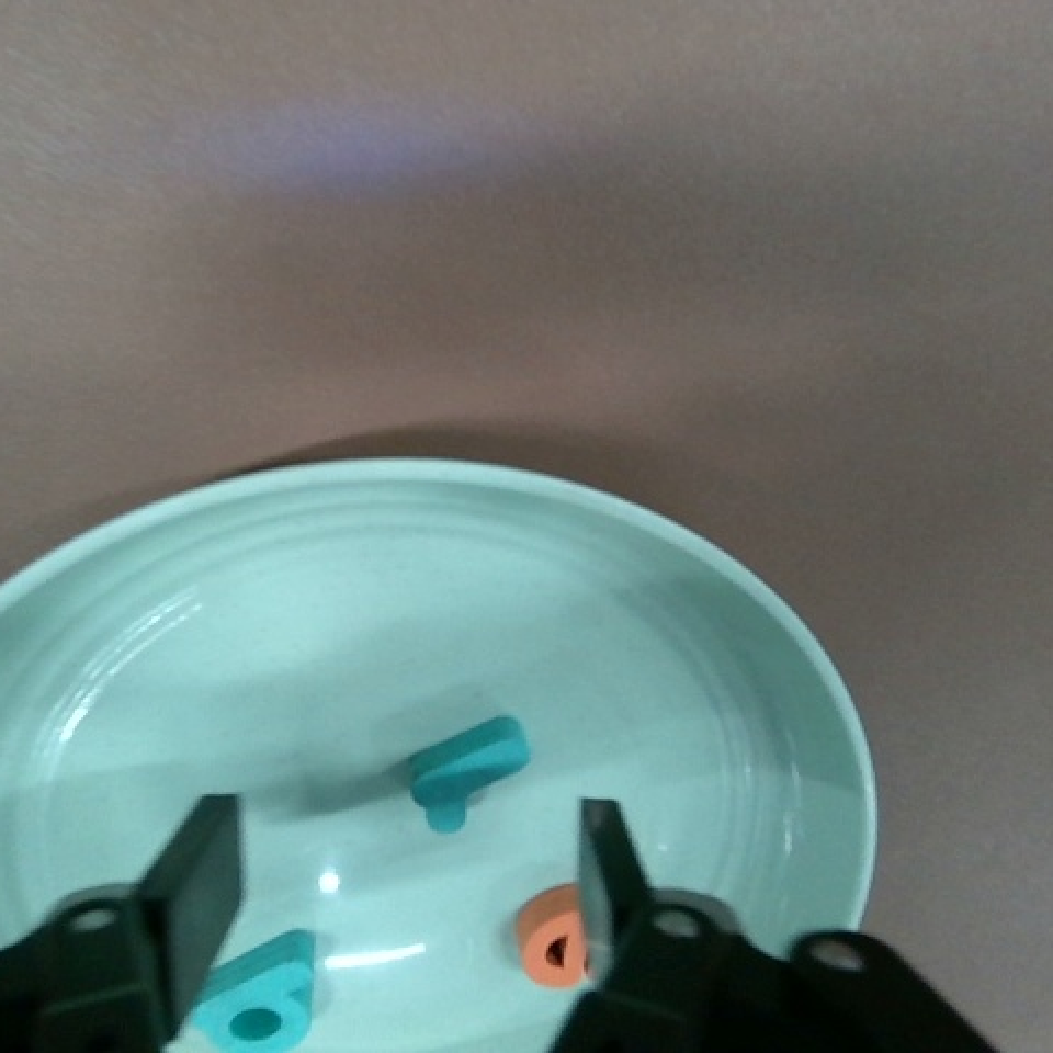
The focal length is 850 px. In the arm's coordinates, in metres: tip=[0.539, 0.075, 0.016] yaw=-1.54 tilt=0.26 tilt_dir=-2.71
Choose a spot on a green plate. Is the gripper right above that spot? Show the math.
Green plate: at (334, 593)
Spot straight below the gripper: (412, 803)
Error right in the image ≈ -0.013 m
Error up in the image ≈ 0.046 m
Image right, in the arm's axes = (cos(yaw), sin(yaw)) = (cos(-1.54), sin(-1.54)) = (0.031, -1.000)
Image up, in the arm's axes = (-sin(yaw), cos(yaw)) = (1.000, 0.031)
Move = error right × image right + error up × image up = -0.013 × (0.031, -1.000) + 0.046 × (1.000, 0.031) = (0.046, 0.014) m
Target = tip + move = (0.539, 0.075) + (0.046, 0.014) = (0.585, 0.089) m
Distance to move = √(0.046² + 0.014²) = 0.048 m
Lined up (within 0.02 m)? 0.048 ≥ 0.02, so no
